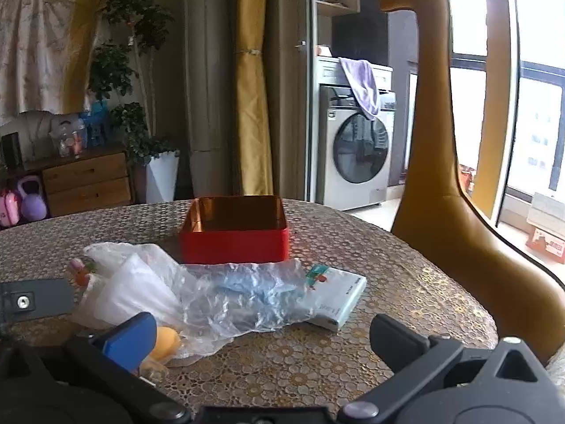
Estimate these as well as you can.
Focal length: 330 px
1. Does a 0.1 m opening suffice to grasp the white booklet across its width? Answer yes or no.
yes
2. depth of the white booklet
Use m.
That's 0.430 m.
